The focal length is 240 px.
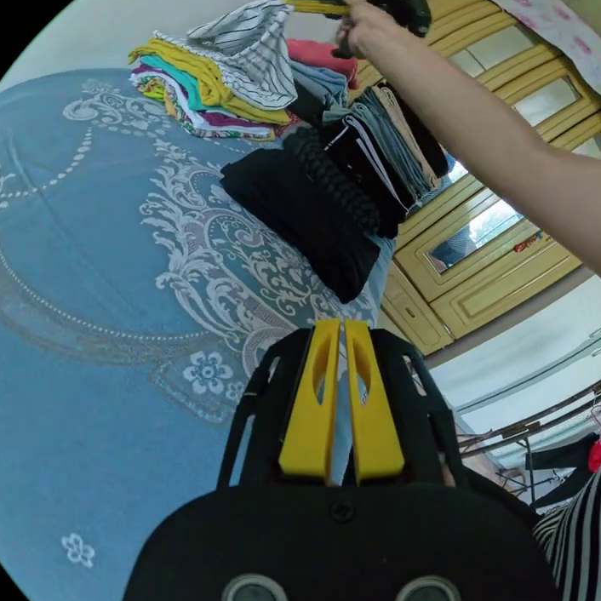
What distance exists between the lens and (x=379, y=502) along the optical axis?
41mm

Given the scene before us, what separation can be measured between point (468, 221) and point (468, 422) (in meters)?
1.832

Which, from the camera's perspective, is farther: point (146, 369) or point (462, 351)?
point (462, 351)

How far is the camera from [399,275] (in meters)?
1.454

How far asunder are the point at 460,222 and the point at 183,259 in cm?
138.4

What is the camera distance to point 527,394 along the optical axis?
52.30 inches

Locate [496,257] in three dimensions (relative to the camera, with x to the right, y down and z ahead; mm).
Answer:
(1132, -294, 1100)

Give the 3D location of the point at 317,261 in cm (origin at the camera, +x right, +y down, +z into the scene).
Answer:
(3.8, -8.8, 54.0)

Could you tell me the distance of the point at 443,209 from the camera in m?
1.153

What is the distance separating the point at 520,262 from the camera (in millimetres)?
1036

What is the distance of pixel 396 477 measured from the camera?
2.06 inches

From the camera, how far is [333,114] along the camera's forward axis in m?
0.695

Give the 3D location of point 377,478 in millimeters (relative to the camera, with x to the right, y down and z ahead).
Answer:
(20, 50, 53)

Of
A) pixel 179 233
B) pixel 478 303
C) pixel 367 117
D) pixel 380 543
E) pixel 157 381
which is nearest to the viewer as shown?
pixel 380 543

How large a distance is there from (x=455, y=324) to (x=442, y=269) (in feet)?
1.371

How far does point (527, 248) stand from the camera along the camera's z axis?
983 mm

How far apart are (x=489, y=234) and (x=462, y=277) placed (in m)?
0.314

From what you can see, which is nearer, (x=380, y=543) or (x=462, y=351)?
(x=380, y=543)

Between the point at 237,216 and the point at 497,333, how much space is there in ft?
5.487

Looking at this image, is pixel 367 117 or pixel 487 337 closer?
pixel 367 117

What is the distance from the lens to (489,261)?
44.62 inches

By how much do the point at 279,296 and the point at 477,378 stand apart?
1.842 m

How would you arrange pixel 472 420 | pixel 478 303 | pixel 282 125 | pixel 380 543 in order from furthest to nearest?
1. pixel 472 420
2. pixel 478 303
3. pixel 282 125
4. pixel 380 543
